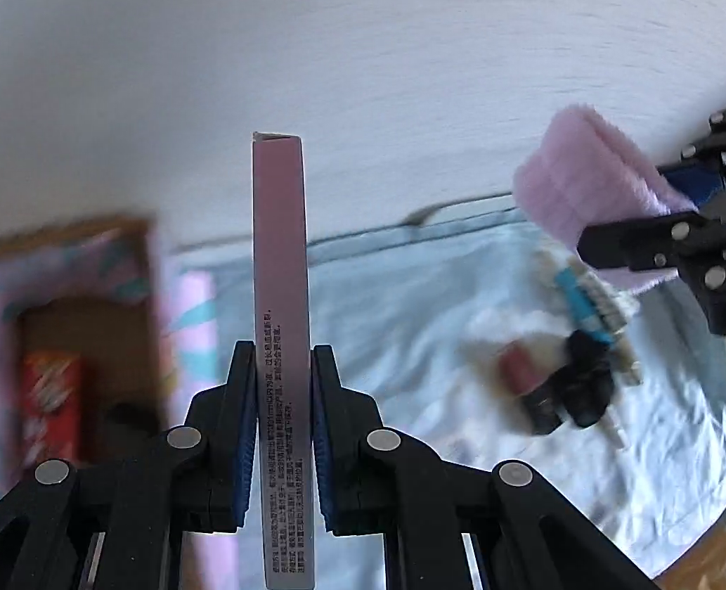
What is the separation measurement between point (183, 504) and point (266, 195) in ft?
0.253

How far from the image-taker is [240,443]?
82mm

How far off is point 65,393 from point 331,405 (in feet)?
0.882

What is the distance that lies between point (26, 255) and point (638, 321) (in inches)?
21.45

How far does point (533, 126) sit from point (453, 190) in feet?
0.255

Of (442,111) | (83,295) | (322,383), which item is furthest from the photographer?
(83,295)

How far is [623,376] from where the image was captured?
1.149ft

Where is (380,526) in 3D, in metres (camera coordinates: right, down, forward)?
(0.005, 0.043, 0.073)

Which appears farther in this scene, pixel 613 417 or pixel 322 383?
pixel 613 417

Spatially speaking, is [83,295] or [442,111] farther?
[83,295]

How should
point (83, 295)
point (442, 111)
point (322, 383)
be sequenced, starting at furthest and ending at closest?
point (83, 295) → point (442, 111) → point (322, 383)

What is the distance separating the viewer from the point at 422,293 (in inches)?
14.07

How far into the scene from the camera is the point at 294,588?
0.102 m

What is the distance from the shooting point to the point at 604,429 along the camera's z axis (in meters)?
0.334

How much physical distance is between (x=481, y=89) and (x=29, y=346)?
37.7 centimetres

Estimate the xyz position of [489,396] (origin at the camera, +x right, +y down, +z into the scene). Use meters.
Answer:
(0.105, 0.083, 0.334)

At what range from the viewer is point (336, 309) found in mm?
338

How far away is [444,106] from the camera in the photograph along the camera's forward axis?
0.700ft

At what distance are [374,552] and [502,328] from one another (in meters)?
0.207

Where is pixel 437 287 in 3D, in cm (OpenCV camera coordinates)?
(6.3, -0.6, 36.2)

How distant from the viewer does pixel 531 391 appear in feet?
1.068

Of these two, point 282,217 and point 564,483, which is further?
point 564,483

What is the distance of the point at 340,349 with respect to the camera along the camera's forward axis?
1.075ft
